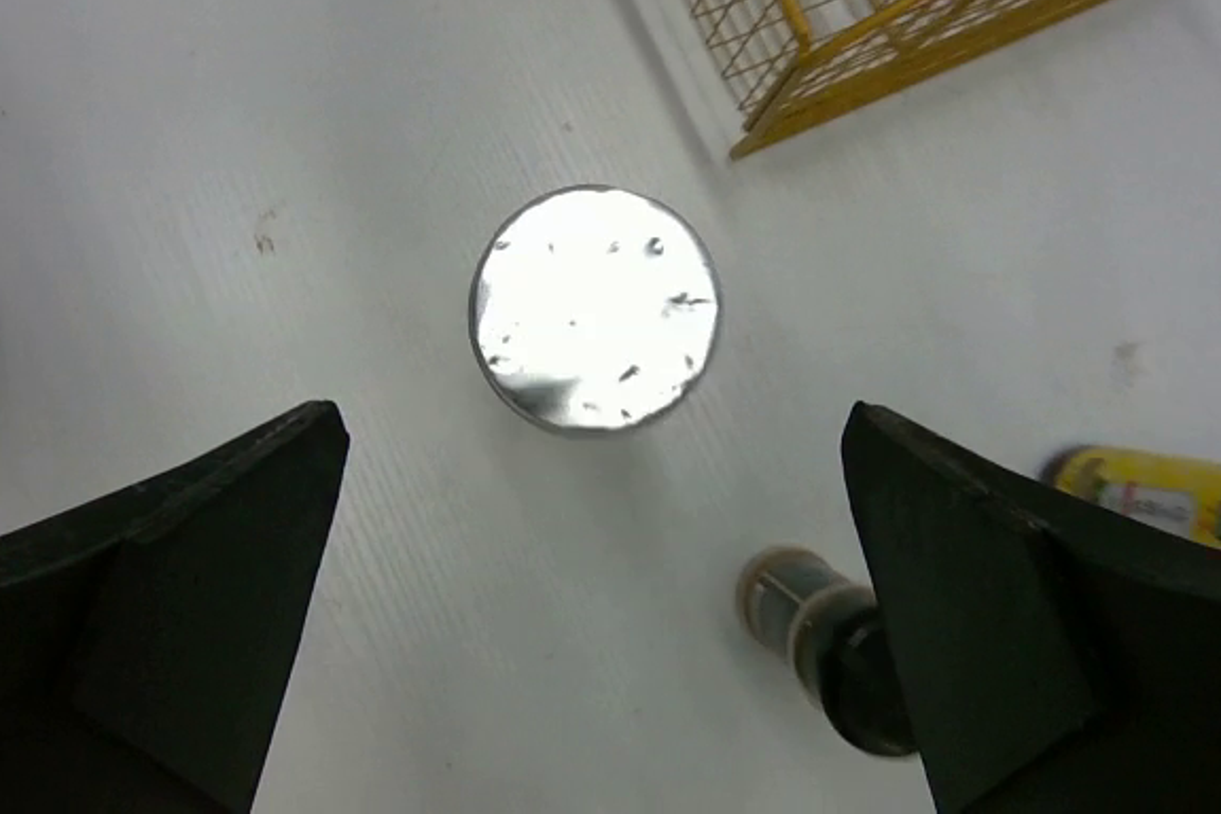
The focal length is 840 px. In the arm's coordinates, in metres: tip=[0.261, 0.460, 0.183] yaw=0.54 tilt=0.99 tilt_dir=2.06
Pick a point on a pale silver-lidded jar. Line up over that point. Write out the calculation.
Pale silver-lidded jar: at (592, 304)
Where the gripper would land: (581, 418)
Gap right in the picture ~ 0.003 m
Gap up in the picture ~ 0.024 m
Picture right, in the arm's axes = (cos(yaw), sin(yaw)) = (cos(0.54), sin(0.54)) = (0.858, 0.514)
Picture up, in the arm's axes = (-sin(yaw), cos(yaw)) = (-0.514, 0.858)
Move = gap right * picture right + gap up * picture up = 0.003 * (0.858, 0.514) + 0.024 * (-0.514, 0.858) = (-0.010, 0.022) m
Target = tip + move = (0.261, 0.460) + (-0.010, 0.022) = (0.251, 0.482) m
Distance to move = sqrt((-0.010)**2 + 0.022**2) = 0.024 m
Lined up already (within 0.02 m)? 0.024 >= 0.02, so no
